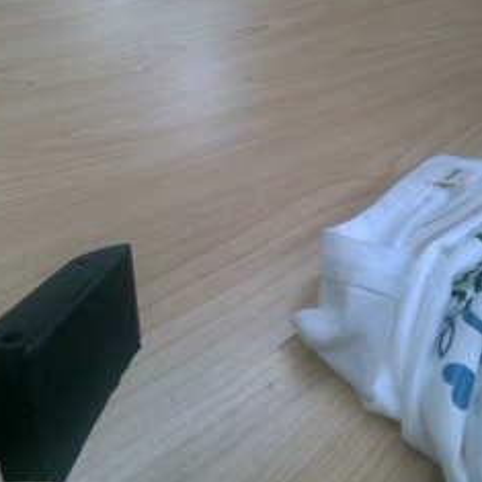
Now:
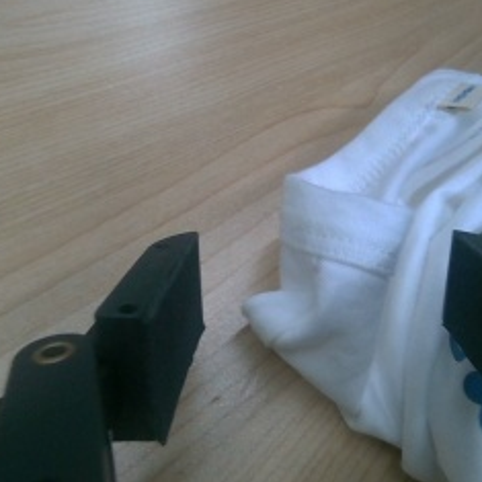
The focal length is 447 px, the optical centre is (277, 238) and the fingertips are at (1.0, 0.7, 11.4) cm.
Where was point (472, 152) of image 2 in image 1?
[466, 214]
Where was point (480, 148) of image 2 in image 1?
[473, 211]
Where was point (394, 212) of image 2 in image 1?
[399, 255]
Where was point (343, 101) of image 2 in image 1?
[367, 173]
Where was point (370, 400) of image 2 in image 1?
[380, 387]
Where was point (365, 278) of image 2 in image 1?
[377, 298]
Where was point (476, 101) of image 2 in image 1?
[461, 180]
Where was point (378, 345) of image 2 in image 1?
[387, 347]
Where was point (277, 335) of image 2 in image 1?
[316, 338]
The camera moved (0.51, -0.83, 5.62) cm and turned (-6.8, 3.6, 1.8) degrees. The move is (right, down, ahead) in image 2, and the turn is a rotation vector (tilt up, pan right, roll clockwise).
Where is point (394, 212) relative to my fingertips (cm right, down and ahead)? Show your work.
Same point in image 1: (399, 255)
Lens distortion: small
Corrected for the turn = (399, 255) rotated by (6.8, -3.6, -1.8) degrees = (369, 199)
Parallax in x = 369 − 394 = -25 px
Pixels from centre = 369 − 277 = 92 px
Depth = (focal length × move right − pixels from centre × move ahead) / parallax = (447 × 0.51 − 92 × 5.62) / (-25) = (227.97 − 517.04) / (-25) = -289.07 / (-25) = 11.6 cm
Right of the camera = (x − centre x) × depth / focal length = (394 − 277) × 11.6 / 447 = 3.0 cm
Down from the camera = (y − centre y) × depth / focal length = (212 − 238) × 11.6 / 447 = -0.7 cm
Offset = (right, down, depth) − fingertips = (3.0, -0.7, 11.6) − (1.0, 0.7, 11.4) = (2.0, -1.4, 0.2) cm
Between the fingers? maybe
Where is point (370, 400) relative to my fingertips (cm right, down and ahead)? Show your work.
Same point in image 1: (380, 387)
Lens distortion: small
Corrected for the turn = (380, 387) rotated by (6.8, -3.6, -1.8) degrees = (352, 326)
Parallax in y = 326 − 400 = -74 px
Pixels from centre = 326 − 238 = 88 px
Depth = (focal length × move down − pixels from centre × move ahead) / parallax = (447 × (-0.83) − 88 × 5.62) / (-74) = (-371.01 − 494.56) / (-74) = -865.57 / (-74) = 11.7 cm
Right of the camera = (x − centre x) × depth / focal length = (370 − 277) × 11.7 / 447 = 2.4 cm
Down from the camera = (y − centre y) × depth / focal length = (400 − 238) × 11.7 / 447 = 4.2 cm
Offset = (right, down, depth) − fingertips = (2.4, 4.2, 11.7) − (1.0, 0.7, 11.4) = (1.4, 3.5, 0.3) cm
Between the fingers? no
